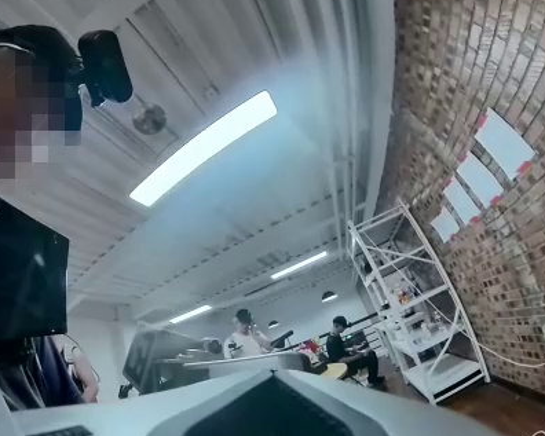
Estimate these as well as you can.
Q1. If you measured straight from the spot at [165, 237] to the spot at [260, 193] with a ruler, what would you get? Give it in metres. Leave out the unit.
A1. 1.47

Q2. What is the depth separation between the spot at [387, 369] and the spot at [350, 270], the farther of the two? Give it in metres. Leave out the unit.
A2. 1.64

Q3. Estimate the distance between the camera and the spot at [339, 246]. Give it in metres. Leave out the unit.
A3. 3.96

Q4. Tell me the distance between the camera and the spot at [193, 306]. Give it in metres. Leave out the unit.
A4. 4.07

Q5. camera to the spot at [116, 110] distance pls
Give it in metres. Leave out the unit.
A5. 1.40

